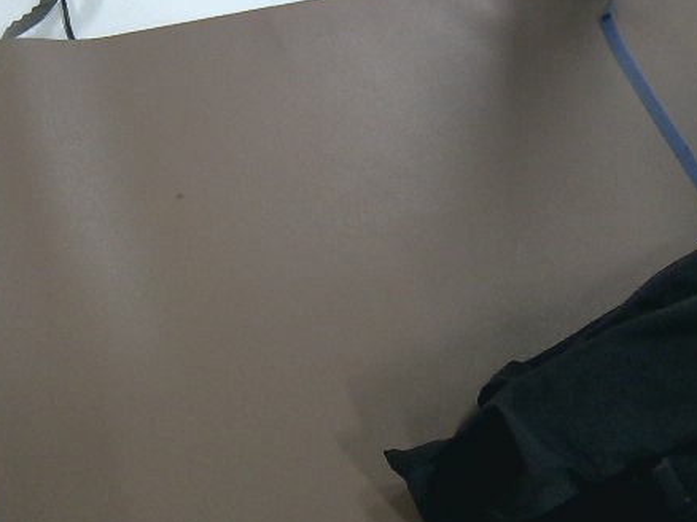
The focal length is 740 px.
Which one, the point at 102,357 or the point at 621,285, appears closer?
the point at 102,357

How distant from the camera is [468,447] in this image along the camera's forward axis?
12.52 inches

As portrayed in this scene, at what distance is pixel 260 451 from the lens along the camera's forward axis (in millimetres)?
324

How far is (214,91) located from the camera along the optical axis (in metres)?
0.417

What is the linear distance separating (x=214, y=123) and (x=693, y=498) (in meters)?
0.297

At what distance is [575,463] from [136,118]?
0.924ft

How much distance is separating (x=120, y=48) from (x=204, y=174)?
0.099 meters

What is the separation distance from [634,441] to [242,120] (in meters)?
0.255

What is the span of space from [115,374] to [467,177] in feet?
0.689

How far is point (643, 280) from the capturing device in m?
0.388

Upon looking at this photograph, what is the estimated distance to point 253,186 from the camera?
39.0cm

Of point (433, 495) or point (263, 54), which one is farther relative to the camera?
point (263, 54)

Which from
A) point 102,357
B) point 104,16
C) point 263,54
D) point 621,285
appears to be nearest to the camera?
point 102,357

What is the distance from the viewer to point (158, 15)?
22.90 inches

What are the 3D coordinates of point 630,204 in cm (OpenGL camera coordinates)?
(15.3, 3.0, -41.0)

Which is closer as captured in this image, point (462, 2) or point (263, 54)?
point (263, 54)

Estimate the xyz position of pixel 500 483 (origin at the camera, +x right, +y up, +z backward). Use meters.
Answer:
(0.064, -0.094, -0.312)

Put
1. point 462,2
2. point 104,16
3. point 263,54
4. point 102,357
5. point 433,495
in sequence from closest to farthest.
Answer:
point 433,495, point 102,357, point 263,54, point 462,2, point 104,16

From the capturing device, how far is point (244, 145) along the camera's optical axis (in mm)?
402

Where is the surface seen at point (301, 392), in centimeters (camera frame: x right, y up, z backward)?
(-2.2, -6.1, -34.0)

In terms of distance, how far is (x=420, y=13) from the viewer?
0.461 meters

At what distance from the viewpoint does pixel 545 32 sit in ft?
1.522

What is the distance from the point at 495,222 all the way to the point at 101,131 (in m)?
0.216
